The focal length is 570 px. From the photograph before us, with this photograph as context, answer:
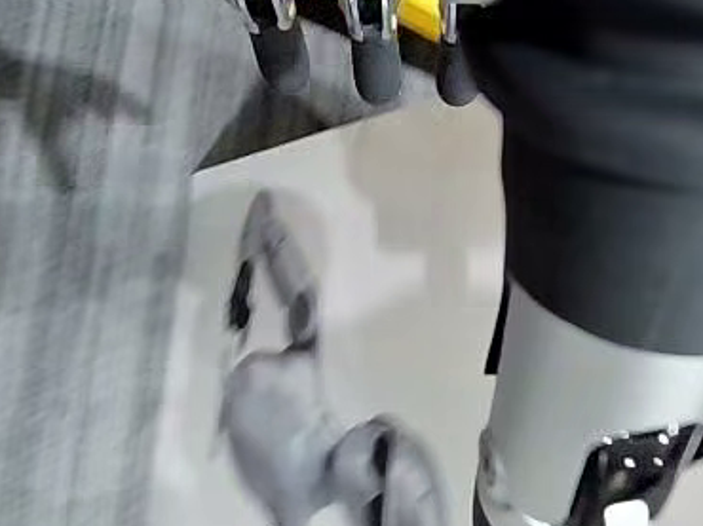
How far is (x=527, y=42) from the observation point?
59 mm

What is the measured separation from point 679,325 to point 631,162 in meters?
0.023

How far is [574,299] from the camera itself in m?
0.070

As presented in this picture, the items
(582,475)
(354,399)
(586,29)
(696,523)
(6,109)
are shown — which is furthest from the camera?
(6,109)

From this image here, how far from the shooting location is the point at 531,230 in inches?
2.80

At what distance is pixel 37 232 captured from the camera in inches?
23.07

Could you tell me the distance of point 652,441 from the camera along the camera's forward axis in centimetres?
7.7

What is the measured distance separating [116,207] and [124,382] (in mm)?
173

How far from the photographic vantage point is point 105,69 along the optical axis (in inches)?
24.03

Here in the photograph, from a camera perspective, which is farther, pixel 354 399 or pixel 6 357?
pixel 6 357

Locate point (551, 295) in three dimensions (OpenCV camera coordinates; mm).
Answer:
(27, 4, 73)

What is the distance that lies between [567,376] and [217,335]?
53.0 cm

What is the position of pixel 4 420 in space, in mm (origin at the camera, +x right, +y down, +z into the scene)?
(-305, 140, 584)

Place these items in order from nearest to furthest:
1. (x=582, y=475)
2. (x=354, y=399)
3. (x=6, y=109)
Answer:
(x=582, y=475) → (x=354, y=399) → (x=6, y=109)

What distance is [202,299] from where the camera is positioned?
62.1cm

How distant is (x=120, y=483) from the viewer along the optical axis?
24.55 inches

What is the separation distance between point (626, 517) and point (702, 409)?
0.090ft

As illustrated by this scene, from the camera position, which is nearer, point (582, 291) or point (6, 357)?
point (582, 291)

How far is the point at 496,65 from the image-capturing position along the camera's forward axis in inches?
2.47

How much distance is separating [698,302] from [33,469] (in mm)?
650

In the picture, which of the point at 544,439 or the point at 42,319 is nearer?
the point at 544,439

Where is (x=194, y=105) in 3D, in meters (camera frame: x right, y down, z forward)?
(-0.165, -0.172, 0.650)

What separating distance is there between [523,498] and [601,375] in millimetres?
37
